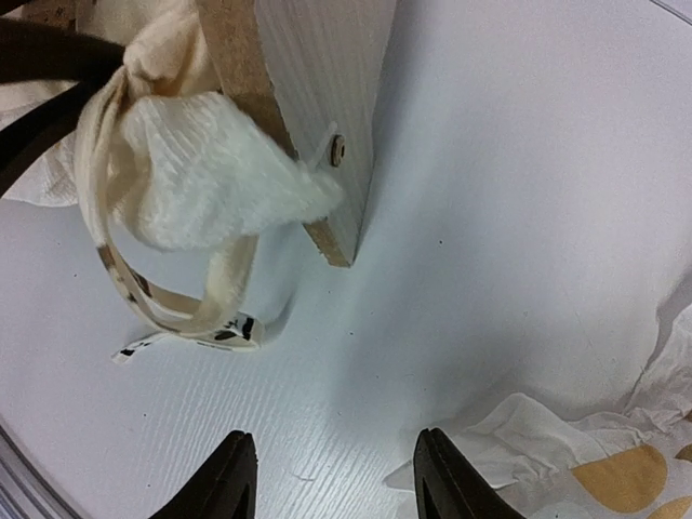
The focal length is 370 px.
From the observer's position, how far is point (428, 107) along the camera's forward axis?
0.800 ft

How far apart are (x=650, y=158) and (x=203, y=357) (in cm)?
35.7

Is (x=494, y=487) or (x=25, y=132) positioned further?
(x=494, y=487)

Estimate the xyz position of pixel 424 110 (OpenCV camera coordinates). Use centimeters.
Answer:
(6.1, -10.5, 24.3)

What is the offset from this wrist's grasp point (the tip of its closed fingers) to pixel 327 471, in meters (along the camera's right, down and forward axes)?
(-0.006, 0.072, 0.100)

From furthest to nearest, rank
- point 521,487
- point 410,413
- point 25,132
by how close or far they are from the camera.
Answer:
1. point 410,413
2. point 521,487
3. point 25,132

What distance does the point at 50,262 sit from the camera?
0.260 meters

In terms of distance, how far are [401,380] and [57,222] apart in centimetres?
31.4

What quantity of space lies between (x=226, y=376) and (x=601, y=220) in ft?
0.872

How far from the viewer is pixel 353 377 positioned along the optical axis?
206mm

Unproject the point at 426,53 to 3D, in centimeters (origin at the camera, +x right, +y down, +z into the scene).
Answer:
(6.9, -16.3, 25.7)

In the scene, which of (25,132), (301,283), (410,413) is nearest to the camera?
(25,132)

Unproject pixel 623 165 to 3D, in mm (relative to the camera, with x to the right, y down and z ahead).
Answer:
(210, -70, 213)

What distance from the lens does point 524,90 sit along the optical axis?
0.239 m

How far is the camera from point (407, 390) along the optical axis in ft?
0.655

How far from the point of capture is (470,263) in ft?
0.698

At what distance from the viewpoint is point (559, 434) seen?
147 mm

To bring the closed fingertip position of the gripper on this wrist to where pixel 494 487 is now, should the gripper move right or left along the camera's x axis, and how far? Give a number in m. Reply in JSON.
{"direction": "right", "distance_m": 0.071}

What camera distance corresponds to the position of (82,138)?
0.247ft

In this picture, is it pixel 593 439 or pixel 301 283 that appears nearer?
pixel 593 439

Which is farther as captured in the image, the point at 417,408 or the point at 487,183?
the point at 487,183

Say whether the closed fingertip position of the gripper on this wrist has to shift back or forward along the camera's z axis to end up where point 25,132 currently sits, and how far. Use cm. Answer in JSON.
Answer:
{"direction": "back", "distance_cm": 2.0}

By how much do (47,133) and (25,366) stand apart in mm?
284

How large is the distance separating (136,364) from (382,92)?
26.1 centimetres

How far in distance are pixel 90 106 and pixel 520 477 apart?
21.3 cm

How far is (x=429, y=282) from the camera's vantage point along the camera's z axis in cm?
21.4

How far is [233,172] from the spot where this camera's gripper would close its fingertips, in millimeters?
78
